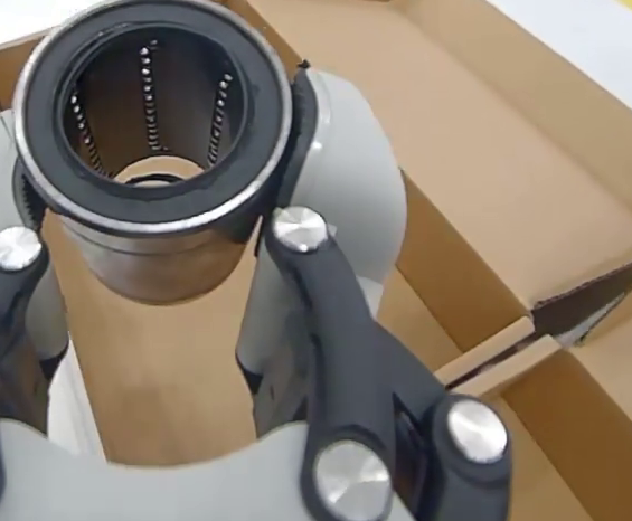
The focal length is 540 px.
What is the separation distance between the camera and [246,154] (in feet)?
0.33

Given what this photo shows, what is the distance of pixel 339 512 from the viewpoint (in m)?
0.06

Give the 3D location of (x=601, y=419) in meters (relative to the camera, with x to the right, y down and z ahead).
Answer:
(0.126, 0.069, 0.297)

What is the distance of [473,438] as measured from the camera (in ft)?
0.27

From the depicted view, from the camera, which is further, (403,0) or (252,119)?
(403,0)

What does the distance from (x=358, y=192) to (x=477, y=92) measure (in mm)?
405

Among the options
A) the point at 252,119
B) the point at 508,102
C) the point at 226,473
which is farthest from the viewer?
the point at 508,102

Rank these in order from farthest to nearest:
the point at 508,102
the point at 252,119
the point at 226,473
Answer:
the point at 508,102
the point at 252,119
the point at 226,473

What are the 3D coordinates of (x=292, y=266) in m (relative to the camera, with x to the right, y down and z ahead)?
(-0.004, 0.001, 0.089)

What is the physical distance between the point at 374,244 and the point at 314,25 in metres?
0.35

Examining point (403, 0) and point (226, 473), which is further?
point (403, 0)

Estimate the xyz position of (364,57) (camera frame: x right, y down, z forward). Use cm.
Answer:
(3.9, -15.1, 40.4)

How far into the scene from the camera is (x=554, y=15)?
1533mm

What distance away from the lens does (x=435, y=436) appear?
81 mm

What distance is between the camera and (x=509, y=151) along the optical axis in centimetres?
41.7

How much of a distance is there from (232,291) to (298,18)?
217 mm

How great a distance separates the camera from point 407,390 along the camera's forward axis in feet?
0.29

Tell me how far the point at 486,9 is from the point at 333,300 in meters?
0.51

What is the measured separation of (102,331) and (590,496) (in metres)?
0.26

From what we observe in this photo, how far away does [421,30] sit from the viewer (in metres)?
0.51

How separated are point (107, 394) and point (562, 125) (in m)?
0.40

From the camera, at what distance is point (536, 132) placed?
1.516 feet
